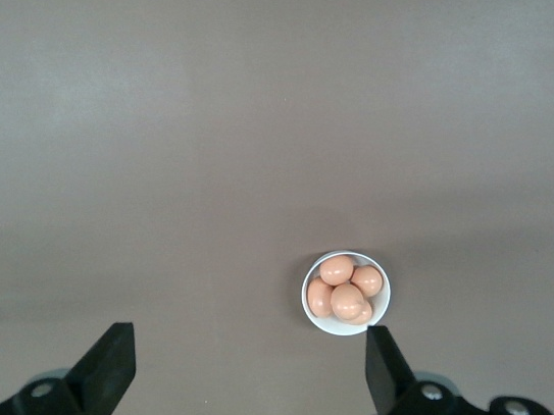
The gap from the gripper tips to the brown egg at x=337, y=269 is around thirty-seven centimetres.
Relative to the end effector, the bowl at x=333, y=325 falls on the right.
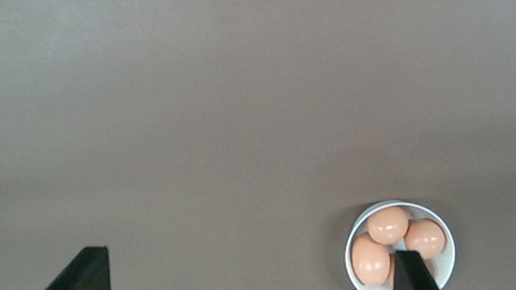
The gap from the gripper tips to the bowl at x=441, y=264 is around forty-three centimetres.
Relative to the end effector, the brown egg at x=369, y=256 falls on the right.
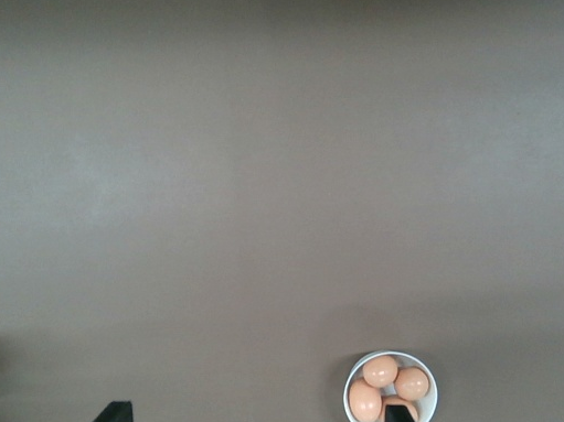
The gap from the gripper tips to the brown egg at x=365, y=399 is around forty-one centimetres.
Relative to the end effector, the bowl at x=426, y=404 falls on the right.
